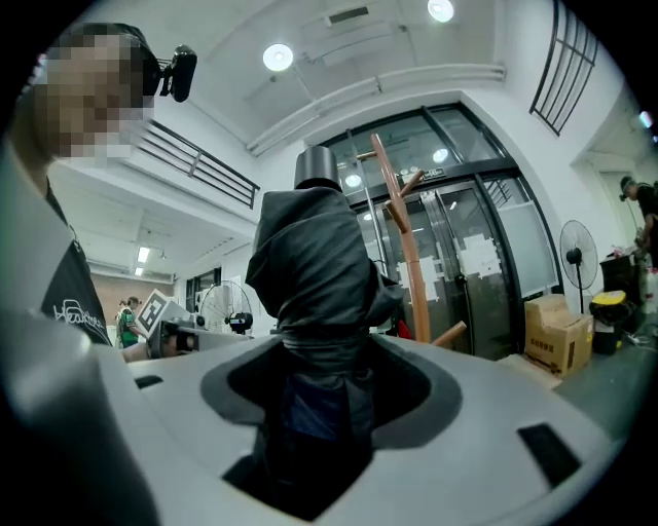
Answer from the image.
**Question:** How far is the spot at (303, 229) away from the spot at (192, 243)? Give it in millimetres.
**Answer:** Somewhere around 3989 millimetres.

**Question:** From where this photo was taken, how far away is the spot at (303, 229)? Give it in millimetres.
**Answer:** Looks like 94 millimetres.

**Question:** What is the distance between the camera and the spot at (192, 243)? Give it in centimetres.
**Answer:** Roughly 273.0 centimetres.

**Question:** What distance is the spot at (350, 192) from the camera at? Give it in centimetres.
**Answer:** Looks like 246.1 centimetres.

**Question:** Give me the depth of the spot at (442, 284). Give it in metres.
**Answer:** Looks like 1.618 metres.

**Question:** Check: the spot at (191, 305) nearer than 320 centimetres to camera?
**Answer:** No

